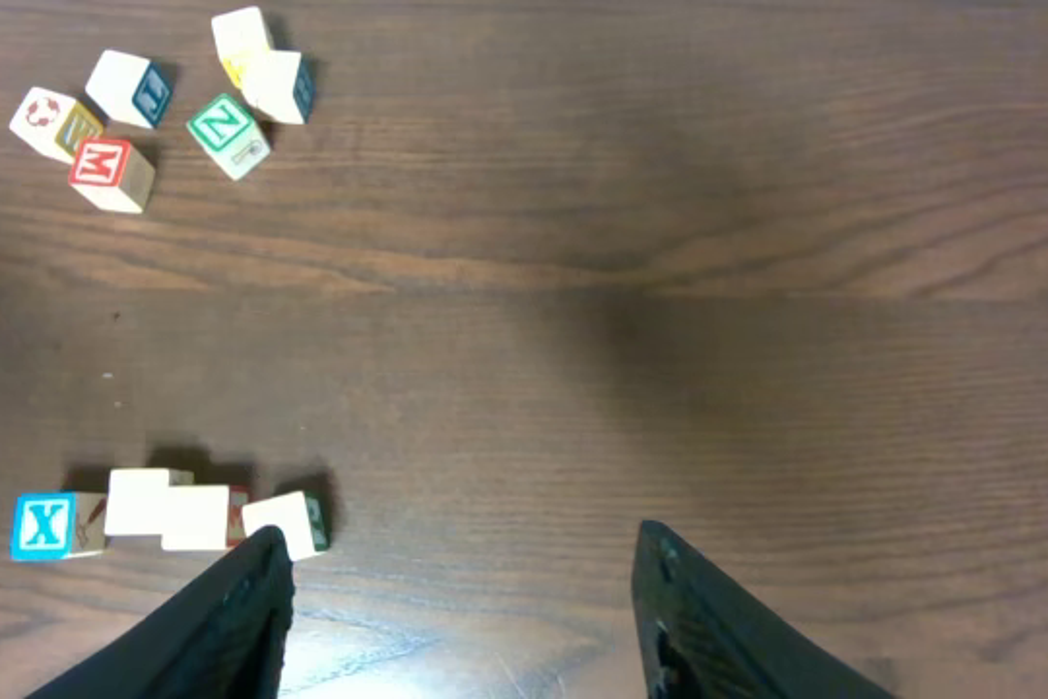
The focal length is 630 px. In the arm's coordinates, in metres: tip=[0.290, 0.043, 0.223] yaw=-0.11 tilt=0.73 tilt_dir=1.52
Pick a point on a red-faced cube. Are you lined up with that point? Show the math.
Red-faced cube: at (113, 171)
Spot straight below the gripper: (478, 553)
Error right in the image ≈ -0.201 m
Error up in the image ≈ 0.202 m
Image right, in the arm's axes = (cos(yaw), sin(yaw)) = (cos(-0.11), sin(-0.11)) = (0.994, -0.110)
Image up, in the arm's axes = (-sin(yaw), cos(yaw)) = (0.110, 0.994)
Move = error right × image right + error up × image up = -0.201 × (0.994, -0.110) + 0.202 × (0.110, 0.994) = (-0.178, 0.223) m
New position = tip + move = (0.290, 0.043) + (-0.178, 0.223) = (0.112, 0.266) m
Distance to move = √((-0.178)² + 0.223²) = 0.285 m
Lined up (within 0.02 m)? 0.285 ≥ 0.02, so no
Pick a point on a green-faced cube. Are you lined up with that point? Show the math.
Green-faced cube: at (226, 129)
Spot straight below the gripper: (478, 553)
Error right in the image ≈ -0.139 m
Error up in the image ≈ 0.227 m
Image right, in the arm's axes = (cos(yaw), sin(yaw)) = (cos(-0.11), sin(-0.11)) = (0.994, -0.110)
Image up, in the arm's axes = (-sin(yaw), cos(yaw)) = (0.110, 0.994)
Move = error right × image right + error up × image up = -0.139 × (0.994, -0.110) + 0.227 × (0.110, 0.994) = (-0.113, 0.241) m
New position = tip + move = (0.290, 0.043) + (-0.113, 0.241) = (0.177, 0.284) m
Distance to move = √((-0.113)² + 0.241²) = 0.266 m
Lined up (within 0.02 m)? 0.266 ≥ 0.02, so no
